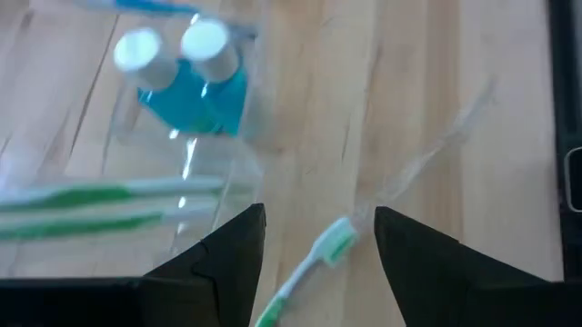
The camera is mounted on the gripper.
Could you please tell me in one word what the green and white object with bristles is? Toothbrush
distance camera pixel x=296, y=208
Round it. 0.21 m
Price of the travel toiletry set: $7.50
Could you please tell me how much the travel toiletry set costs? The travel toiletry set costs $7.50.
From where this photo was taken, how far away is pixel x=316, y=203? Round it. 0.21 m
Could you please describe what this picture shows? A black gripper is over a light wooden surface with a green and white toothbrush between its fingers, beside a clear container holding more green and white items and two small white-capped bottles of blue liquid.
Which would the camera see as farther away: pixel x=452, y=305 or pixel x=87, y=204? pixel x=87, y=204
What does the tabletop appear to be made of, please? Light-coloured wood
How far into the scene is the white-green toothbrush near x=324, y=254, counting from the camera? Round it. 0.20 m
